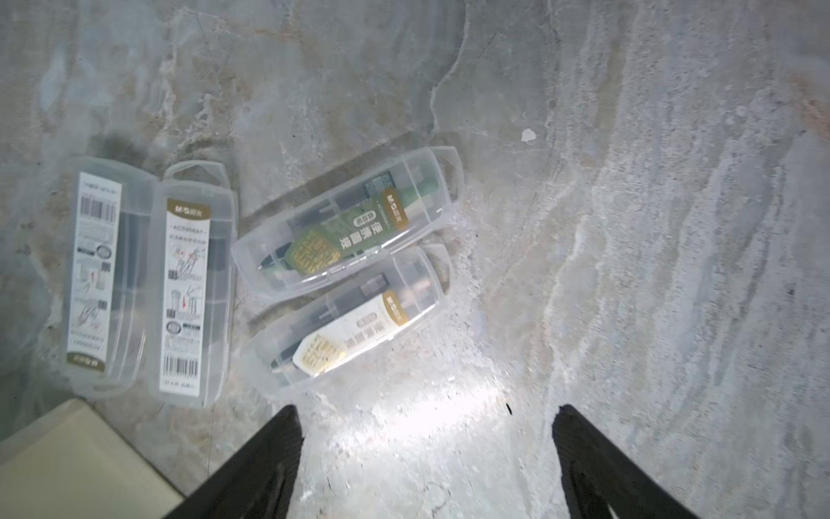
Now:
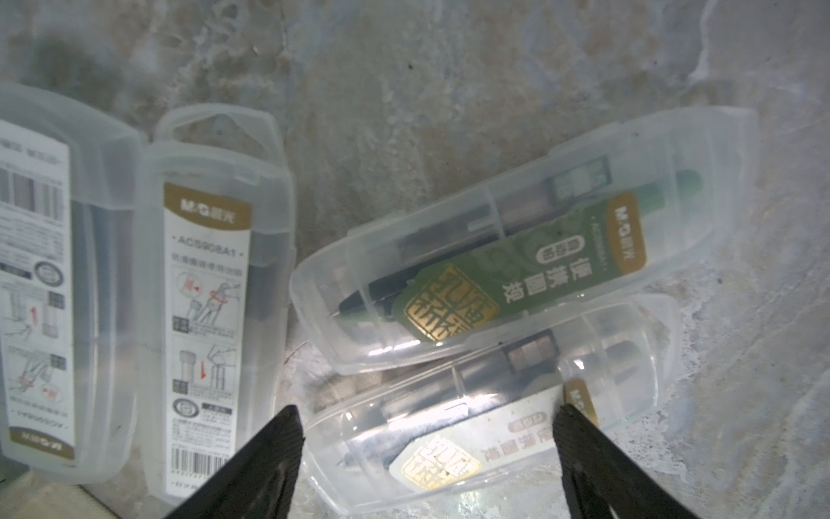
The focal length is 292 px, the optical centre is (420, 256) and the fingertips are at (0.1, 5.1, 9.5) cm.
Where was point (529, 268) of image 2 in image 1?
[351, 229]
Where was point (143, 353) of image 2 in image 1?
[151, 296]
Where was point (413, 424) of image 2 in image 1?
[303, 329]
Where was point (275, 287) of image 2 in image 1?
[224, 252]
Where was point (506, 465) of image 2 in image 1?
[359, 350]
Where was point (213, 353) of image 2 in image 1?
[190, 291]
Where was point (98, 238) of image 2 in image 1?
[131, 231]
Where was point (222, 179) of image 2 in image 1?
[195, 194]
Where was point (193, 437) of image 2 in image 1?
[177, 347]
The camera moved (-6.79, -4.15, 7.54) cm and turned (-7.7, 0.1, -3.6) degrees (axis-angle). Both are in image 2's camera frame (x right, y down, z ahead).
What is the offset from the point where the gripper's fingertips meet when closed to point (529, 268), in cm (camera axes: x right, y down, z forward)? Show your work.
Match in image 1: (351, 229)
Lens distortion: small
Without the rotation = (351, 229) rotated by (7.7, -0.1, 3.6) degrees = (352, 184)
Disparity in x = 352 - 529 = -177 px
Pixels from centre = 352 - 420 = -68 px
Depth = (focal length * move right - pixels from centre * move ahead) / disparity = (292 * (-6.79) - (-68) * 7.54) / (-177) = (-1982.68 - (-512.72)) / (-177) = -1469.96 / (-177) = 8.3 cm
Right of the camera = (x - centre x) * depth / focal length = (529 - 420) * 8.3 / 292 = 3.1 cm
Down from the camera = (y - centre y) * depth / focal length = (268 - 256) * 8.3 / 292 = 0.3 cm
Offset = (right, down, depth) - fingertips = (3.1, 0.3, 8.3) - (0.1, 5.1, 9.5) = (3.0, -4.8, -1.2) cm
Between the fingers? no
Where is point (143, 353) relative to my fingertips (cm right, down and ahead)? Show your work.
Match in image 1: (151, 296)
Lens distortion: small
Without the rotation = (151, 296) rotated by (7.7, -0.1, 3.6) degrees = (151, 240)
Disparity in y = 240 - 353 = -113 px
Pixels from centre = 240 - 256 = -16 px
Depth = (focal length * move down - pixels from centre * move ahead) / disparity = (292 * (-4.15) - (-16) * 7.54) / (-113) = (-1211.8 - (-120.64)) / (-113) = -1091.16 / (-113) = 9.7 cm
Right of the camera: about -9.2 cm
Down from the camera: about 3.0 cm
Offset = (right, down, depth) - fingertips = (-9.2, 3.0, 9.7) - (0.1, 5.1, 9.5) = (-9.3, -2.1, 0.2) cm
Between the fingers? no
